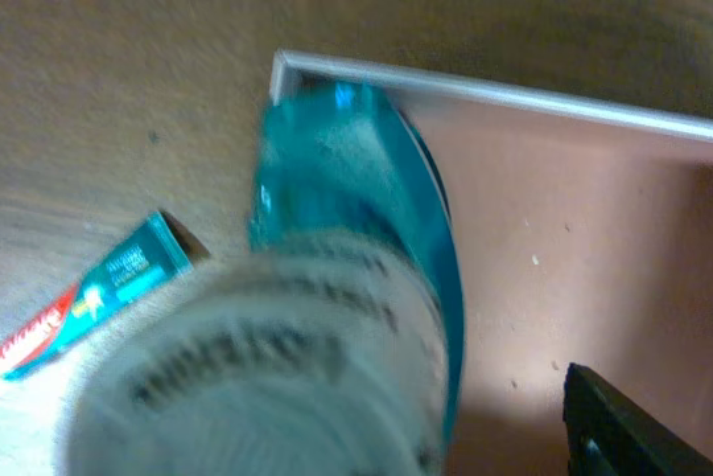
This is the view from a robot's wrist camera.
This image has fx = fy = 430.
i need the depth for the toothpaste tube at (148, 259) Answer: ~21.4 centimetres
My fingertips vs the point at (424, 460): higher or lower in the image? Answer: higher
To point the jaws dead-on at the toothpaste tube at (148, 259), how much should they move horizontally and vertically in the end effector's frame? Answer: left: 12.4 centimetres and down: 2.8 centimetres
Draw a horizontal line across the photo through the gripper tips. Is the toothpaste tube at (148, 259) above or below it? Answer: above
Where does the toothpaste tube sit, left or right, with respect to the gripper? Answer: left
